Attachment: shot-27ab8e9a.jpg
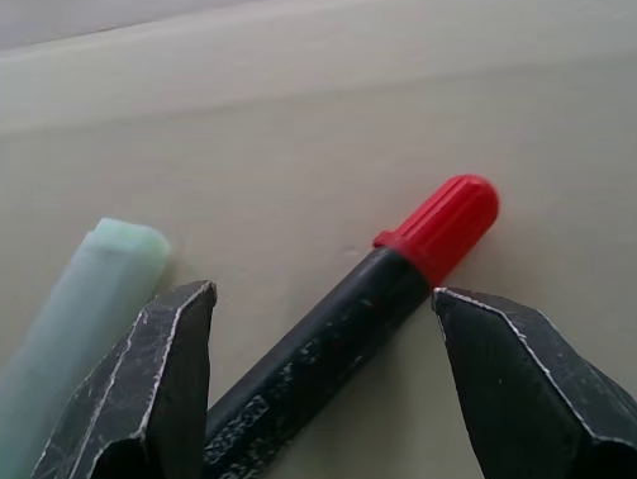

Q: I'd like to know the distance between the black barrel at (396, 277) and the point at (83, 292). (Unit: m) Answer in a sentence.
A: My estimate is 0.077 meters.
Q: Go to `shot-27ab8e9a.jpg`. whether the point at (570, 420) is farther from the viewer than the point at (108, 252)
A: No.
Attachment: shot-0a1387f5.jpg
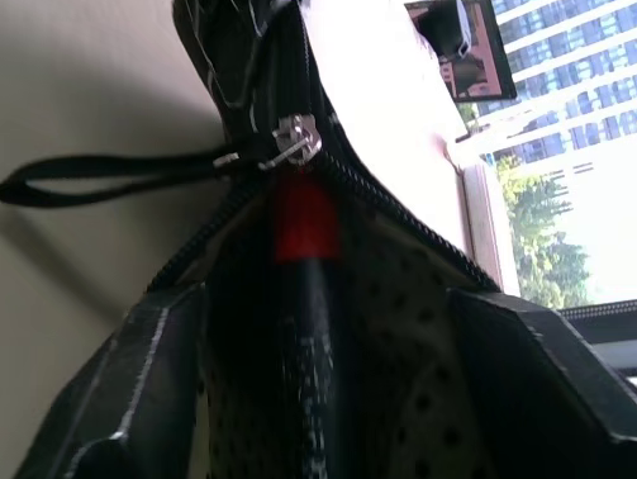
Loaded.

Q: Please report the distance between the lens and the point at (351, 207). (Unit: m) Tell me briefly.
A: 0.110 meters or so.
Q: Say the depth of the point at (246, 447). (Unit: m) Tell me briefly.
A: Around 0.103 meters.
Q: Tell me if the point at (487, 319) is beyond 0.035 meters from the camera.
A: Yes.
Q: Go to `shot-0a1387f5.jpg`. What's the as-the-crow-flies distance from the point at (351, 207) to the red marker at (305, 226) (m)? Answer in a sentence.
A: It's about 0.011 meters.
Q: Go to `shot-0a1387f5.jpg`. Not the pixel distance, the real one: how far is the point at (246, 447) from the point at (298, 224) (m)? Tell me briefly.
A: About 0.048 meters, straight-line.
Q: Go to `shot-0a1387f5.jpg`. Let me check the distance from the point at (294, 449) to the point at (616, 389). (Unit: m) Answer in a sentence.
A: It comes to 0.055 meters.
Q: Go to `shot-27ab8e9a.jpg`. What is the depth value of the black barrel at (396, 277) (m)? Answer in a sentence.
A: That's 0.113 meters.
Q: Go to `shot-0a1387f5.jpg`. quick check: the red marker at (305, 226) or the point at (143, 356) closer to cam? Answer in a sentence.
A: The closer one is the point at (143, 356).
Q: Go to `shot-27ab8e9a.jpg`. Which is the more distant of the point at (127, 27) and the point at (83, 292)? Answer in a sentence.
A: The farther one is the point at (127, 27).
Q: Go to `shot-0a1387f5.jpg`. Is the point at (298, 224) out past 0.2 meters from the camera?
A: No.
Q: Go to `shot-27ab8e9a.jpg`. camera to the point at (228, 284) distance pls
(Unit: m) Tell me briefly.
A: About 0.130 meters.
